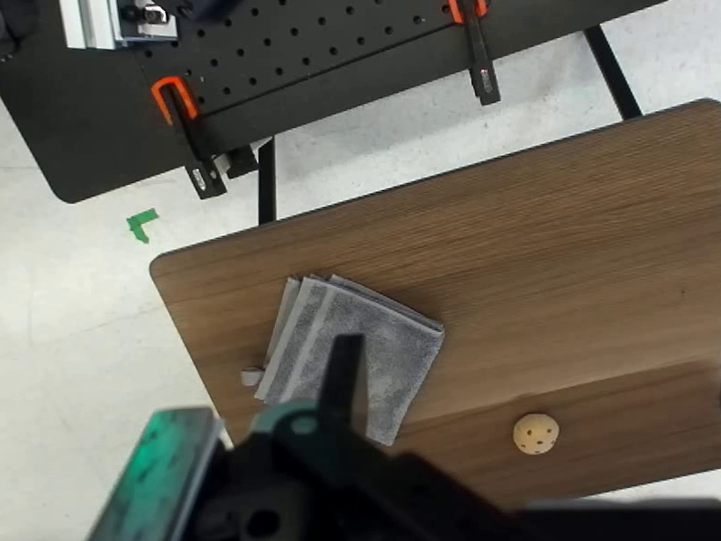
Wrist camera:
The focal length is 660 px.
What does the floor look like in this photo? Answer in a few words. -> Pale, whitish and slightly marked
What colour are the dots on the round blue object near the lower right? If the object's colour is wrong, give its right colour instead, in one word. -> Beige
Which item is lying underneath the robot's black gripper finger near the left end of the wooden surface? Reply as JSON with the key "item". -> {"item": "folded cloth"}
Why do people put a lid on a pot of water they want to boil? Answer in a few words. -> To make it boil faster
Say which is more distant from the camera: the table at x=581, y=229 or point x=227, y=487. -> The table at x=581, y=229.
What depth would a depth sensor at the camera report for point x=602, y=304? -> 70.4 centimeters.
